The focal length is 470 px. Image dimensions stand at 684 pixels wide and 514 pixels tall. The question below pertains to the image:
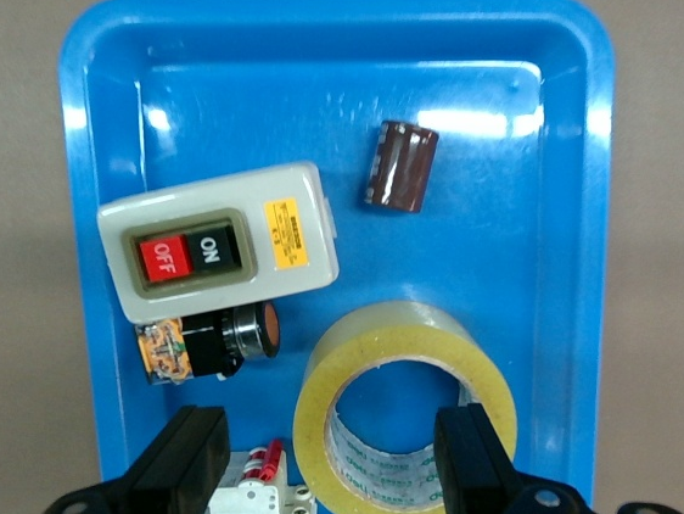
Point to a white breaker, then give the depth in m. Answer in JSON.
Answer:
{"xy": [256, 503], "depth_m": 0.249}

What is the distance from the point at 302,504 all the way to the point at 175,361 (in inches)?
4.37

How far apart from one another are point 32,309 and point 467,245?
24.6cm

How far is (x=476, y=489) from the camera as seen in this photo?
105 mm

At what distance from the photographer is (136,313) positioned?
215 mm

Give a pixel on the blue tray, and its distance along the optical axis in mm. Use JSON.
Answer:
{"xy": [553, 199], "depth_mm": 248}

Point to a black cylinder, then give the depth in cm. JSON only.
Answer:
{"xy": [230, 335], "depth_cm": 23.9}

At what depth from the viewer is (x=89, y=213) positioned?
0.230m

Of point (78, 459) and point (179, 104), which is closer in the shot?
point (179, 104)

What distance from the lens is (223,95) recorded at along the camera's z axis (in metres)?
0.249

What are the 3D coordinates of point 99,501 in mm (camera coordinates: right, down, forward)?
(-49, 49, 97)

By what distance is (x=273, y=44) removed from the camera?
9.20 inches

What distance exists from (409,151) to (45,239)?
20.2cm

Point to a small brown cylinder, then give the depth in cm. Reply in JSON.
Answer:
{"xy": [401, 166], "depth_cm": 23.2}

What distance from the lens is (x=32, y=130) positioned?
25.3cm

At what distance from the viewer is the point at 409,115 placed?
0.250 metres

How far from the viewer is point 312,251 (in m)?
0.211

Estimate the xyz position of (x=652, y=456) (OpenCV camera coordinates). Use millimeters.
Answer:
(193, 123, 283)

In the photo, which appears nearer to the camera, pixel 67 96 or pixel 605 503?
pixel 67 96

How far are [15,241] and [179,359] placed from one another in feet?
0.378

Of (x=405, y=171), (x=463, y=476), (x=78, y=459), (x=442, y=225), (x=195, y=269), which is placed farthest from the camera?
(x=78, y=459)
